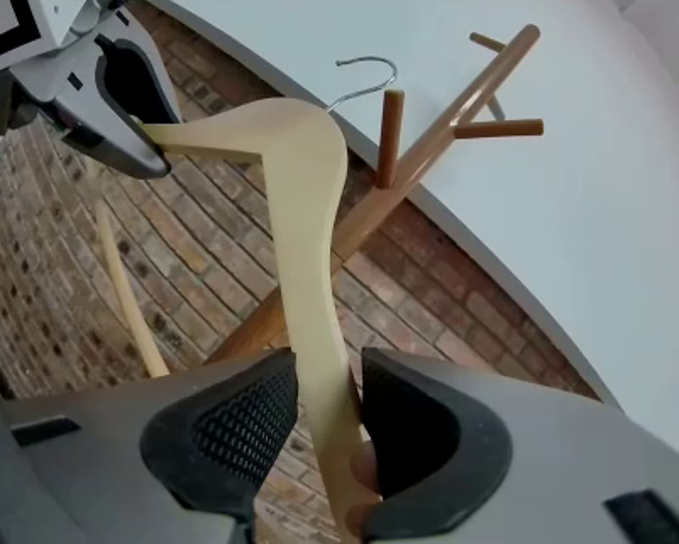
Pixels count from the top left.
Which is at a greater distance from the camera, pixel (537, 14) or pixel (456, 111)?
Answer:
pixel (537, 14)
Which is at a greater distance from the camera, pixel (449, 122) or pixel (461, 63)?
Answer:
pixel (461, 63)
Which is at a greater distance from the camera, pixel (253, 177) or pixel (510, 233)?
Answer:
pixel (253, 177)
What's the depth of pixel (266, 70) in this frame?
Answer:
16.2 inches
